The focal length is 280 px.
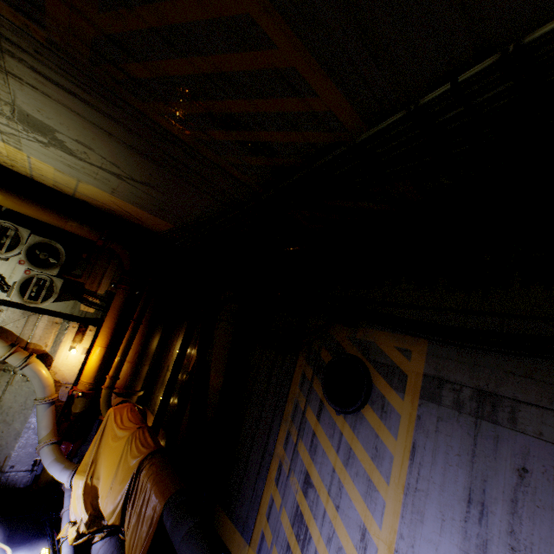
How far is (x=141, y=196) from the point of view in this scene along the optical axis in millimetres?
5891

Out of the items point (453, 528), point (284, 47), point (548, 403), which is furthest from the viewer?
point (453, 528)

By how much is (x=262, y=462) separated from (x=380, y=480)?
7.00ft

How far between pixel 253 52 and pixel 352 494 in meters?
4.84

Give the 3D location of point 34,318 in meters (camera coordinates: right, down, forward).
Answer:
(-6.11, 1.06, 6.96)

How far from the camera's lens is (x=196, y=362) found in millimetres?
6945

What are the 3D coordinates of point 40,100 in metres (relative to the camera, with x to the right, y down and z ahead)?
(-3.09, -2.30, 3.61)

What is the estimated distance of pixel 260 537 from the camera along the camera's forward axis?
166 inches

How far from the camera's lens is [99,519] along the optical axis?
5.45m

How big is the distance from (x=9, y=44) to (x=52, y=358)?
6.92 m

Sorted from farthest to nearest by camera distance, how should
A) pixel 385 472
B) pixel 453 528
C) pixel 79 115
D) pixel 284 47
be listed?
pixel 79 115
pixel 385 472
pixel 453 528
pixel 284 47

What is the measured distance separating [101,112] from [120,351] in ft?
19.6

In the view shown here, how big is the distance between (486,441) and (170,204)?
20.5 feet

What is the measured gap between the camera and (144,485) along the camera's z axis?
4.80 metres

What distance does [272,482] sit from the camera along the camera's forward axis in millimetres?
4414

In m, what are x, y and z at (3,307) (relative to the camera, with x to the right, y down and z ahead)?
(-6.53, 0.73, 6.61)

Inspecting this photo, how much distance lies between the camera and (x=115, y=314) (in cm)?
779

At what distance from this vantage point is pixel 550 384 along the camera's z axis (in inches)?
102

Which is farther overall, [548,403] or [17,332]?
[17,332]

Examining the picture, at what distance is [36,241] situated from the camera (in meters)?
6.73

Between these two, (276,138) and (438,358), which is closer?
(276,138)

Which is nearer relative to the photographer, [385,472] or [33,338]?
[385,472]

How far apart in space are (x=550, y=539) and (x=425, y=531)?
103cm
